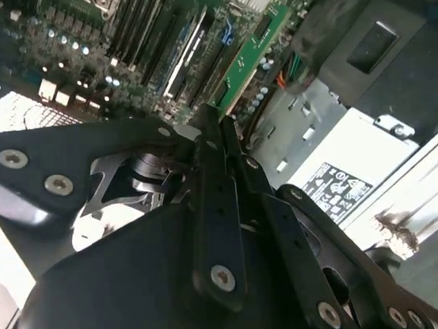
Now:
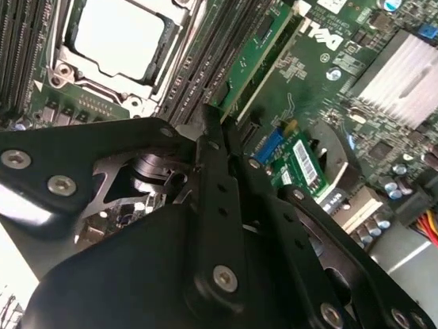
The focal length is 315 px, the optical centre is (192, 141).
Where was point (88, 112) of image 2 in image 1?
[76, 11]
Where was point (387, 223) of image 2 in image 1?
[266, 89]
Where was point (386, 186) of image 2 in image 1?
[260, 61]
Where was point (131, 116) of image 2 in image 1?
[102, 13]
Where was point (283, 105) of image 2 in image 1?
[191, 5]
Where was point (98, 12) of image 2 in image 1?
out of view
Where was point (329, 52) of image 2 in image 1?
out of view
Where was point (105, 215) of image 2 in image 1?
[87, 87]
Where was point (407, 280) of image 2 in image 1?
[272, 118]
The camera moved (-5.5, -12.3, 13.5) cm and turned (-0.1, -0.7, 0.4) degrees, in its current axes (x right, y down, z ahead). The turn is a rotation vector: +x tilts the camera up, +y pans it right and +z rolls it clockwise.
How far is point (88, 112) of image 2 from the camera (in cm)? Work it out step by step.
In image 1: (76, 11)
Lens distortion: small
Corrected for the turn = (76, 11) rotated by (0.1, 0.7, -0.4) degrees = (79, 12)
Shift in y = 12 − 112 = -100 px
Pixels from centre = 12 − 141 = -129 px
Depth = (focal length × move down − pixels from centre × move ahead) / shift = (315 × (-12.3) − (-129) × 13.5) / (-100) = (-3874.5 − (-1741.5)) / (-100) = -2133 / (-100) = 21.3 cm
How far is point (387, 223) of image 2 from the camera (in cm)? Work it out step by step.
In image 1: (266, 89)
Lens distortion: small
Corrected for the turn = (266, 89) rotated by (0.1, 0.7, -0.4) degrees = (270, 88)
Shift in y = 88 − 223 = -135 px
Pixels from centre = 88 − 141 = -53 px
Depth = (focal length × move down − pixels from centre × move ahead) / shift = (315 × (-12.3) − (-53) × 13.5) / (-135) = (-3874.5 − (-715.5)) / (-135) = -3159 / (-135) = 23.4 cm
